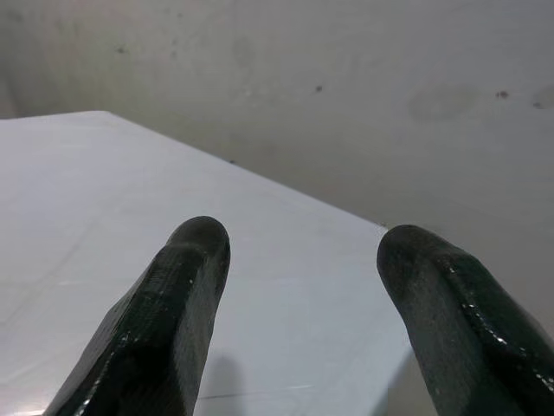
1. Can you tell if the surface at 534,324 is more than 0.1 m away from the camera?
no
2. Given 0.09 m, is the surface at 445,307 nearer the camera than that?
yes
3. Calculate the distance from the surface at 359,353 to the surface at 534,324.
around 0.19 m
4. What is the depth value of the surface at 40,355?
around 0.22 m
